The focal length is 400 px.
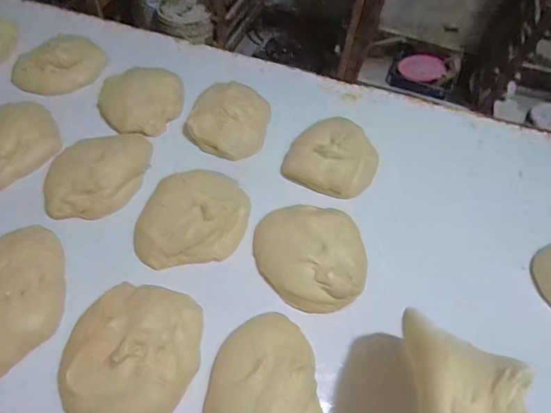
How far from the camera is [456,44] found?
2.199 metres

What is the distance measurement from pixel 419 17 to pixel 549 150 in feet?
4.953

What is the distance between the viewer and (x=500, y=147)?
1014mm

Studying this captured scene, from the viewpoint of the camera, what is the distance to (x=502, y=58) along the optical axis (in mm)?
1732

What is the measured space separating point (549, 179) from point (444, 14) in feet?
5.224

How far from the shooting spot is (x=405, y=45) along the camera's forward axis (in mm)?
2281

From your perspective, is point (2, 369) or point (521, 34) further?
point (521, 34)

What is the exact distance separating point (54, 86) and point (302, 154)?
2.123 feet

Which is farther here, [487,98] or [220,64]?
[487,98]

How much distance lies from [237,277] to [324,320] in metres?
0.265

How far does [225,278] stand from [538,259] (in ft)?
2.370

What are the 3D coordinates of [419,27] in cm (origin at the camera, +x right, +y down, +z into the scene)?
(76.7, -96.3, 222.0)

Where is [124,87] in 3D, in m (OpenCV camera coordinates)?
(-0.360, -0.281, 0.926)

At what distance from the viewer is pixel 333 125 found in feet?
2.998

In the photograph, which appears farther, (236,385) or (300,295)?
(300,295)

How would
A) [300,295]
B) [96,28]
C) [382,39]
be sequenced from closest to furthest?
[300,295] → [96,28] → [382,39]

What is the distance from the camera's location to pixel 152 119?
0.926 meters

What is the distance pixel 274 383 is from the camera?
23.62 inches

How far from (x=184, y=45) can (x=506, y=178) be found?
881 mm

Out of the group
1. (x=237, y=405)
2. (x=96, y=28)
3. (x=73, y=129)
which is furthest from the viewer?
(x=96, y=28)

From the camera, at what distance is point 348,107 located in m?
1.107

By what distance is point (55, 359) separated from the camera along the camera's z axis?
25.52 inches

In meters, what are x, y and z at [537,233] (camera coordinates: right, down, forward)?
(0.528, 0.054, 0.855)
